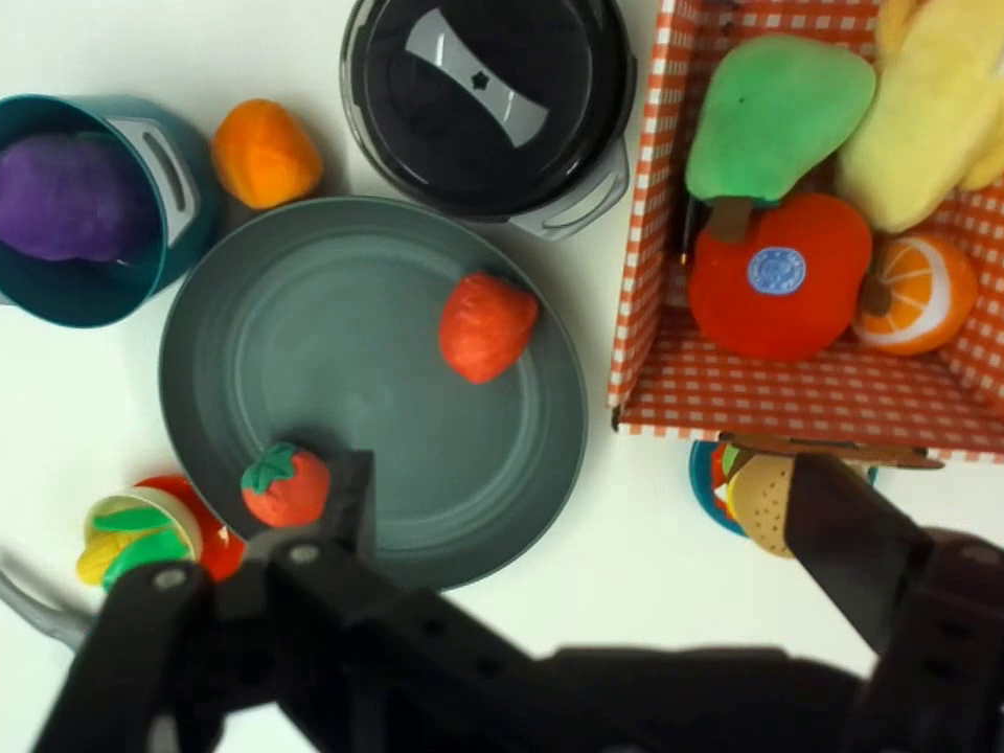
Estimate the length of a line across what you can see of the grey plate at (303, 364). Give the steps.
True size ≈ 24.8 cm
Opposite edges: (167, 325), (584, 447)
Size in the image = √((584 − 167)² + (447 − 325)²) = 434 px
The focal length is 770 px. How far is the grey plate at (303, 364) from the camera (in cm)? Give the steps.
Distance from the camera = focal length × true size ÷ size in the image = 770 × 24.8 ÷ 434 = 44.0 cm
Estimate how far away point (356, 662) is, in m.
0.10
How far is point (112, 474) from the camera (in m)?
0.53
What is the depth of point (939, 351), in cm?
37.6
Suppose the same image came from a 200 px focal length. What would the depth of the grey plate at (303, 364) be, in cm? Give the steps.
Distance from the camera = focal length × true size ÷ size in the image = 200 × 24.8 ÷ 434 = 11.4 cm
